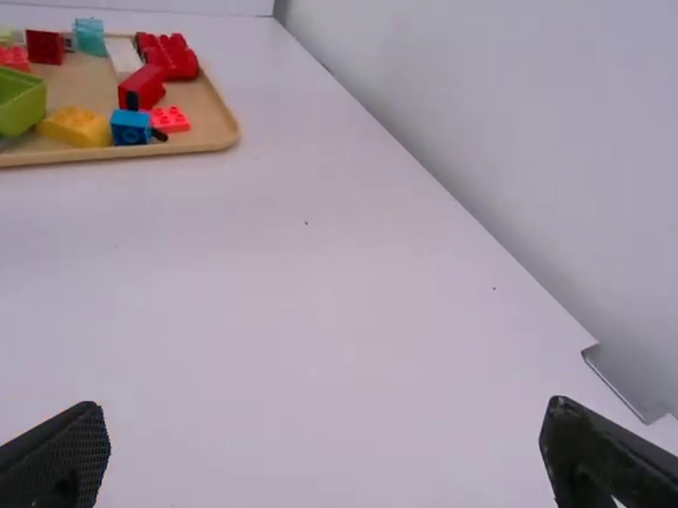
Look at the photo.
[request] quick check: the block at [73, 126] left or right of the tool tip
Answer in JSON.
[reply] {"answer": "left"}
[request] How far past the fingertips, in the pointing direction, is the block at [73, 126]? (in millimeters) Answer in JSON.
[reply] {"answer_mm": 343}
